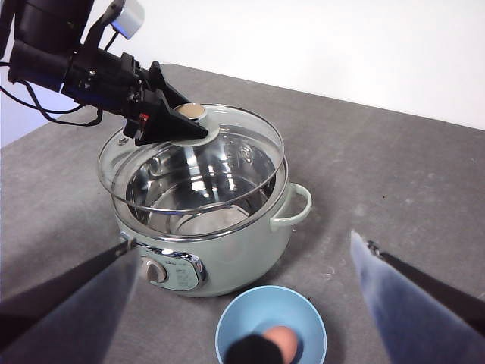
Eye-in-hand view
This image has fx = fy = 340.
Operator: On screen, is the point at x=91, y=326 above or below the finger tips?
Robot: Below.
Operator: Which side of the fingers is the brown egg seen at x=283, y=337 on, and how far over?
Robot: 40 mm right.
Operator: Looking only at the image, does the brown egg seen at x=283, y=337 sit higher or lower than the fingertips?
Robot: Lower.
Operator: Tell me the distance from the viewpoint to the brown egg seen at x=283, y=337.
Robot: 386 mm.
